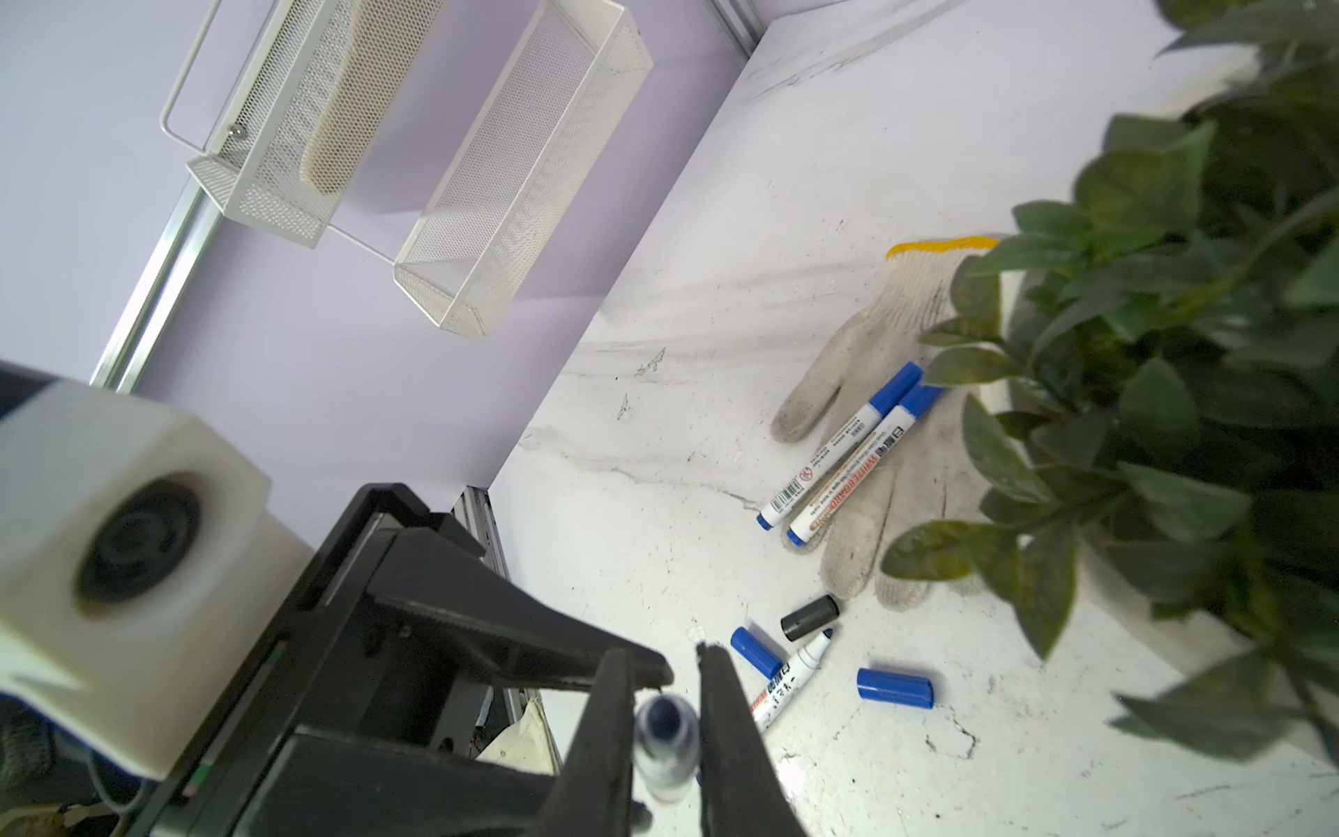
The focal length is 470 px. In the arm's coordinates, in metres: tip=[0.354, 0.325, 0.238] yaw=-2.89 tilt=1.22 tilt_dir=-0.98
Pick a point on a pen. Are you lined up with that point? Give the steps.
Pen: pixel (667, 731)
Going straight down, the gripper lands at: (959, 721)
Error right in the picture ≈ 0.011 m (measured parallel to the ground, though from here the point appears left of the landing spot)
Error up in the picture ≈ -0.010 m
Picture right, in the arm's axes = (cos(yaw), sin(yaw)) = (cos(-2.89), sin(-2.89)) = (-0.969, -0.249)
Picture up, in the arm's axes = (-sin(yaw), cos(yaw)) = (0.249, -0.969)
Move = error right × picture right + error up × picture up = 0.011 × (-0.969, -0.249) + (-0.010) × (0.249, -0.969) = (-0.013, 0.007) m
Target = tip + move = (0.354, 0.325) + (-0.013, 0.007) = (0.341, 0.332) m
Distance to move = √((-0.013)² + 0.007²) = 0.015 m
Lined up (within 0.02 m)? 0.015 < 0.02, so yes
